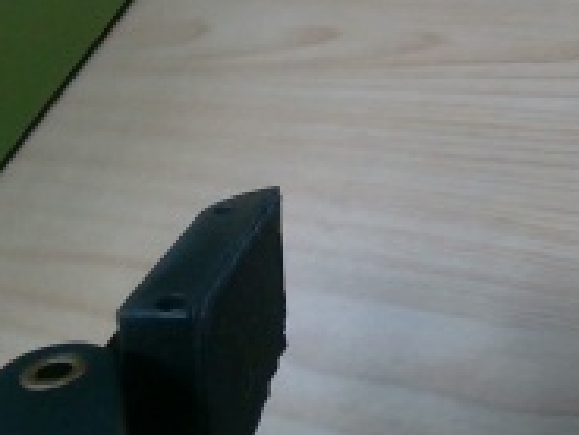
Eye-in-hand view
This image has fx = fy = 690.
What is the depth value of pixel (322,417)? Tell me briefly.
Its depth is about 15 centimeters.
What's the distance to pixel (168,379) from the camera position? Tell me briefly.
The depth is 7 centimeters.
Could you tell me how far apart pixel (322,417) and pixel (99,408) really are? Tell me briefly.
9 centimeters
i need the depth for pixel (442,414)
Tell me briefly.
Maybe 14 centimeters.
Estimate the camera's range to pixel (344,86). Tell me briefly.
It's roughly 21 centimeters from the lens.
